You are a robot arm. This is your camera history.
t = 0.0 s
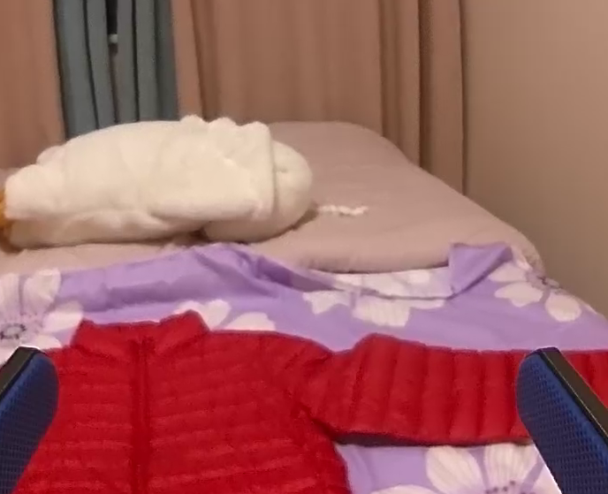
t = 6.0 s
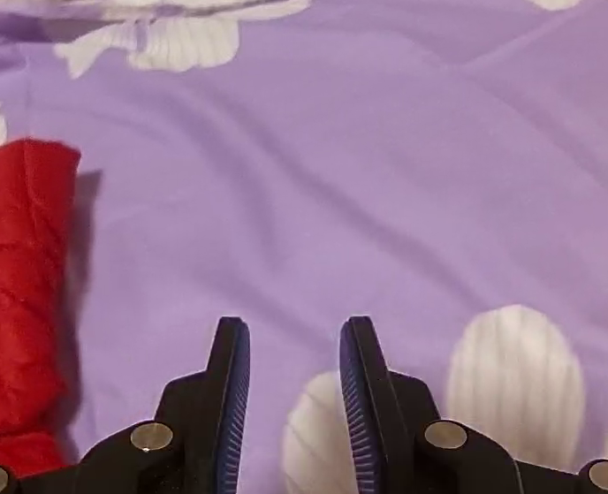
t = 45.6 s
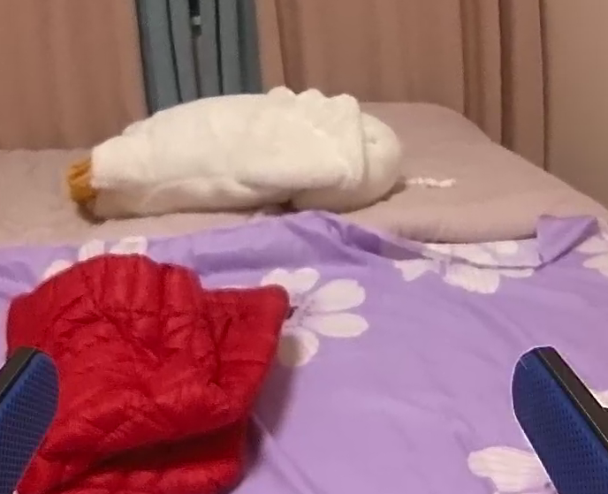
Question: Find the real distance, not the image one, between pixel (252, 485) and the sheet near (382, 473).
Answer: ~0.11 m

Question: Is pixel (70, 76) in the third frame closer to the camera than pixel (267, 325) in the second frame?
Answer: No

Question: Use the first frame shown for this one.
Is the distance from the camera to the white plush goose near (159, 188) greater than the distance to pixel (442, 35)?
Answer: No

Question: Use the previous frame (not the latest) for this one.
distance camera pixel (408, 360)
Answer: ~0.22 m

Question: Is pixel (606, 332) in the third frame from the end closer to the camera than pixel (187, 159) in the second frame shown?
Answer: No

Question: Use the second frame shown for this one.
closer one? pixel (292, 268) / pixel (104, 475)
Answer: Pixel (104, 475)

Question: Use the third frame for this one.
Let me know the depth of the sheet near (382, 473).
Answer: ~0.43 m

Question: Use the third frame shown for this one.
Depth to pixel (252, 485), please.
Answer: ~0.43 m

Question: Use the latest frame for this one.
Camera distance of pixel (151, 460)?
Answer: ~0.39 m

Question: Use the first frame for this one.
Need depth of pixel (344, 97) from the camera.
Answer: ~1.61 m

